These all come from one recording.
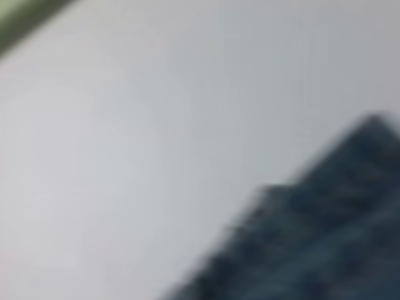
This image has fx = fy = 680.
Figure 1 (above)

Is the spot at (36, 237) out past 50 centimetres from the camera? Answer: Nope
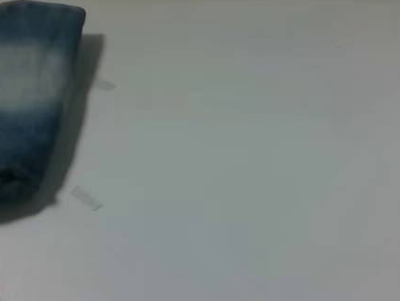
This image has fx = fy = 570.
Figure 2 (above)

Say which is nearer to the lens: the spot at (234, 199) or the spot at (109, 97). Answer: spot at (234, 199)
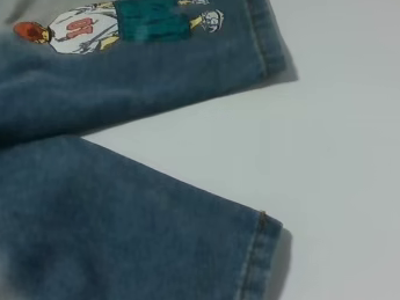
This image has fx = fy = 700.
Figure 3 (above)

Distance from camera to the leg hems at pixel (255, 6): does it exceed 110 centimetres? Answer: Nope
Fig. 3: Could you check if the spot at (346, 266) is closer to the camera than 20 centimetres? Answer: Nope
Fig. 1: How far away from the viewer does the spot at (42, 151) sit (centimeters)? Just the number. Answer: 32.5
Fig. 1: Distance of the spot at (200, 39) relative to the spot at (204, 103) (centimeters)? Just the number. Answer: 3.6
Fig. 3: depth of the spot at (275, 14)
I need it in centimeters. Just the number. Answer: 57.0
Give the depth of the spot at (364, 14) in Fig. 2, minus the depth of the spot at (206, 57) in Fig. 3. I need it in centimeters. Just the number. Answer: 11.7
